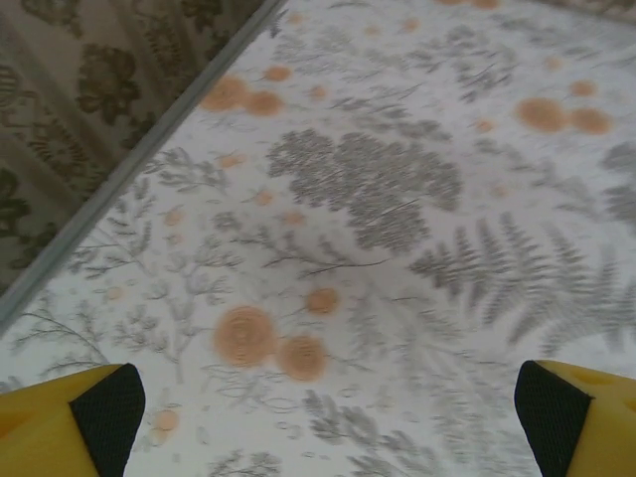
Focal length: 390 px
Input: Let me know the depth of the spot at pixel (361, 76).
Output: 0.36 meters
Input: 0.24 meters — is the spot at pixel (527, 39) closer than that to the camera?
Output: no
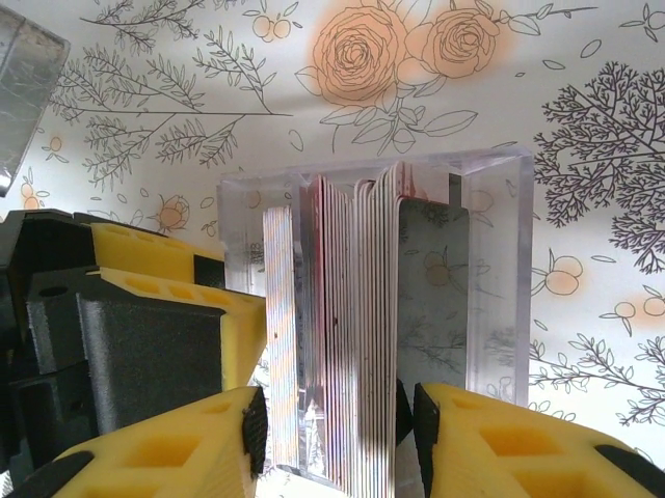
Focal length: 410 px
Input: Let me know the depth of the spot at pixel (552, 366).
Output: 0.15 meters
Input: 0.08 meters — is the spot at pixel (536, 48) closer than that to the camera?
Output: no
